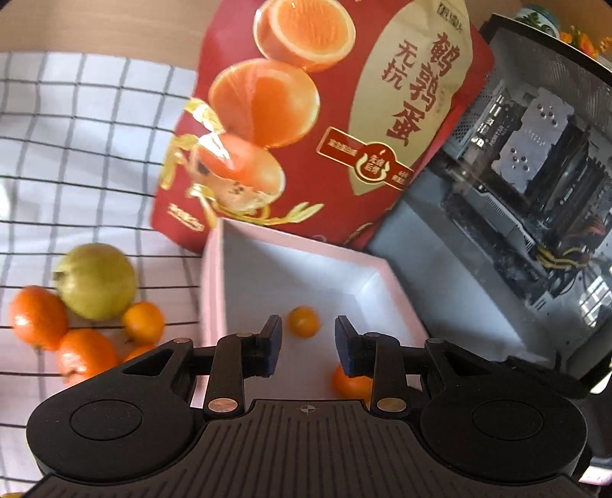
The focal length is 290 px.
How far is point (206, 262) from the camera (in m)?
0.240
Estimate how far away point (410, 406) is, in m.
0.059
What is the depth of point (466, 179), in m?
0.338
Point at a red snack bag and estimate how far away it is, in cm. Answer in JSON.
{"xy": [344, 114], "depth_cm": 21.7}
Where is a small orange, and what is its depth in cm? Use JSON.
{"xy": [303, 321], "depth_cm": 26.2}
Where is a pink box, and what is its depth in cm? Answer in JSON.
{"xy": [214, 290], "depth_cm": 18.2}
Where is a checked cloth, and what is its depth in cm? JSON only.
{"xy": [77, 153], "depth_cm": 19.7}
